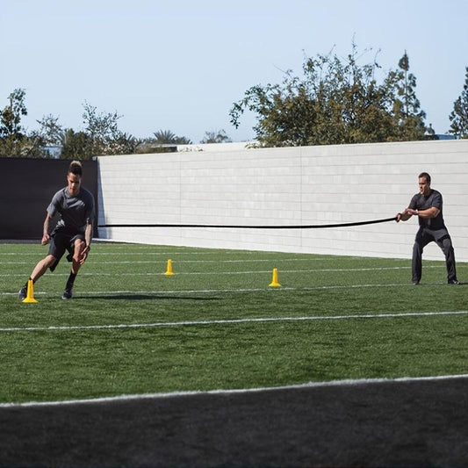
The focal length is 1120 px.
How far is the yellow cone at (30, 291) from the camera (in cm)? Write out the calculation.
Edges: (29, 279), (30, 303)
True size ≈ 32.6 cm
Size in the image = √((30 - 29)² + (303 - 279)²) = 24 px
Depth = focal length · true size / size in the image = 1120 · 32.6 / 24 = 1521.3 cm
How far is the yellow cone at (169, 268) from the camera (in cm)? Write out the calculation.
Edges: (168, 259), (171, 276)
True size ≈ 32.6 cm
Size in the image = √((171 - 168)² + (276 - 259)²) = 17 px
Depth = focal length · true size / size in the image = 1120 · 32.6 / 17 = 2147.8 cm
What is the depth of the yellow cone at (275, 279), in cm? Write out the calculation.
Edges: (276, 268), (272, 288)
True size ≈ 33.5 cm
Size in the image = √((276 - 272)² + (288 - 268)²) = 20 px
Depth = focal length · true size / size in the image = 1120 · 33.5 / 20 = 1876.0 cm
